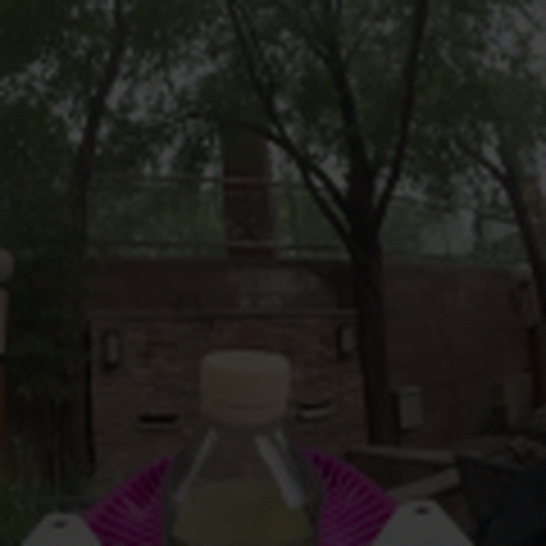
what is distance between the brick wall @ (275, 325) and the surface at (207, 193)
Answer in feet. 4.7ft
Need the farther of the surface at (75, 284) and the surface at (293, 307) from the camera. The surface at (293, 307)
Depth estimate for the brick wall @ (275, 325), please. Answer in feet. 12.2ft
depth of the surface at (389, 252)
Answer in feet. 12.9ft
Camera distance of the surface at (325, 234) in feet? 13.4ft
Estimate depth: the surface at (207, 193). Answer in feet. 12.4ft
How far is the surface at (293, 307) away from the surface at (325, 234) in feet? 2.8ft
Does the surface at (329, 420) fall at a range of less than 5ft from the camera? No
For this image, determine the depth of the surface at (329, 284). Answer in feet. 13.1ft
